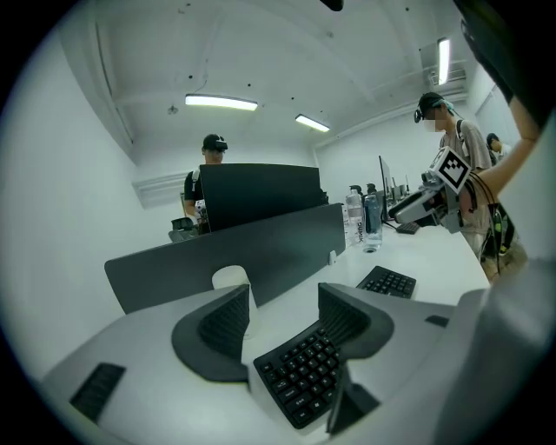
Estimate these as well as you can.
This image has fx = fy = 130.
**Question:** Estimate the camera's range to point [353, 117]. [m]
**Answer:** Around 2.86 m

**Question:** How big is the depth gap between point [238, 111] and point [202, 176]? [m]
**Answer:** Around 1.92 m

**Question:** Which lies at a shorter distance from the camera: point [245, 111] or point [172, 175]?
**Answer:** Point [172, 175]

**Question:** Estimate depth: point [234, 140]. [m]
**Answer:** Around 2.81 m

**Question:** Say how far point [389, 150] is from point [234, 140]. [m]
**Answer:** Around 3.88 m

